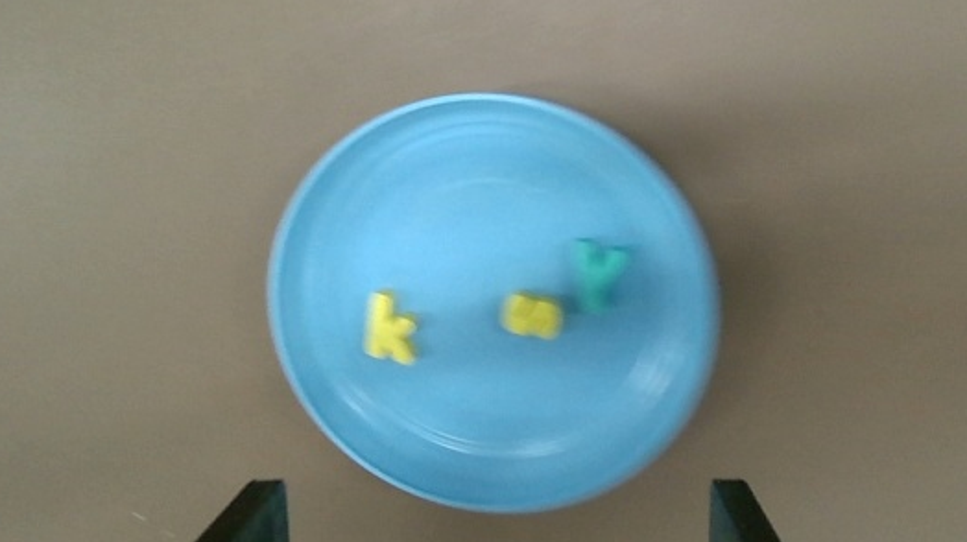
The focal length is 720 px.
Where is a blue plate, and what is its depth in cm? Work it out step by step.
Position in the image: (453, 207)
Endpoints: (270, 303), (716, 303)
Size in pixels = 716 - 270 = 446 px
Actual size ≈ 19.8 cm
Distance from the camera = focal length × actual size / size in pixels = 720 × 19.8 / 446 = 32.0 cm
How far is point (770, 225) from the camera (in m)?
0.33
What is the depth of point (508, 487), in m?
0.35
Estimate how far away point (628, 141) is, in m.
0.32
